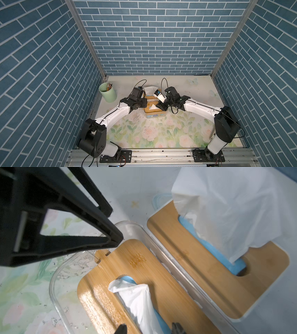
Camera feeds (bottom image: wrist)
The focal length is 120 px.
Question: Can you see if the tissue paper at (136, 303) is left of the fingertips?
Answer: yes

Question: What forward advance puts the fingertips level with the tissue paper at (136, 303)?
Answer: 0.041 m

